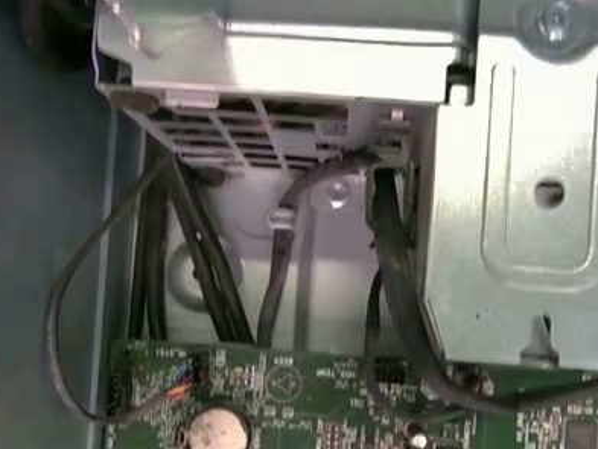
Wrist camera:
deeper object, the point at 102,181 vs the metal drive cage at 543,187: The point at 102,181
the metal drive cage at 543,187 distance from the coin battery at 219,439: 13.1 centimetres
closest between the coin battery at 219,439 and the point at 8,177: The point at 8,177
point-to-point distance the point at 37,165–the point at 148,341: 7.3 centimetres
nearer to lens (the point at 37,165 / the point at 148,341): The point at 37,165
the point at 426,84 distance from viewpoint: 12.8 centimetres
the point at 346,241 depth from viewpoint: 21.9 centimetres
